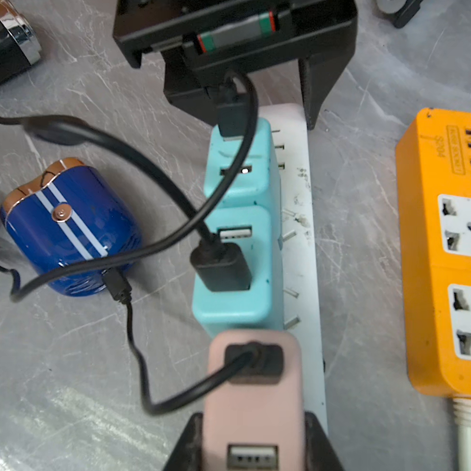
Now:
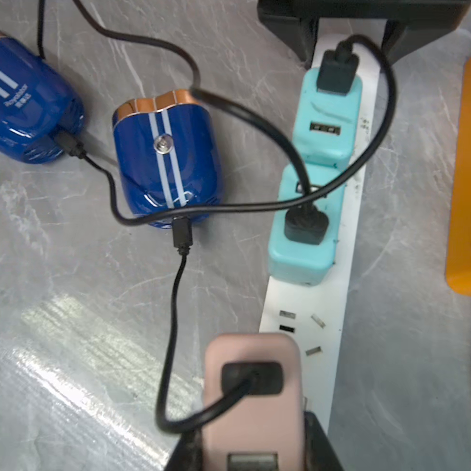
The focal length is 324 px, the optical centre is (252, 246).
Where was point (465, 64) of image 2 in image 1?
[395, 147]
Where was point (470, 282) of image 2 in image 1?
[434, 384]
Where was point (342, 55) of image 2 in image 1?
moved
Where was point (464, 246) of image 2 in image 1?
[420, 343]
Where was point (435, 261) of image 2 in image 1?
[395, 359]
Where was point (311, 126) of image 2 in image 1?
moved
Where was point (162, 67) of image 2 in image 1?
hidden
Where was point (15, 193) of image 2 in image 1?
out of view
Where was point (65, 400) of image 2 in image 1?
out of view
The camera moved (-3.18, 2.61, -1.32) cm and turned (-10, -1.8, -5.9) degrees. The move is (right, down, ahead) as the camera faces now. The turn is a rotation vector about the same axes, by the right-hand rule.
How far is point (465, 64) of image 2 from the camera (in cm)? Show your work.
In image 1: (395, 147)
Lens distortion: small, but non-square pixels can throw off triangulation
Depth ≈ 22.5 cm
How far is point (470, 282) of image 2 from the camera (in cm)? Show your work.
In image 1: (434, 384)
Lens distortion: small, but non-square pixels can throw off triangulation
Depth ≈ 17.7 cm
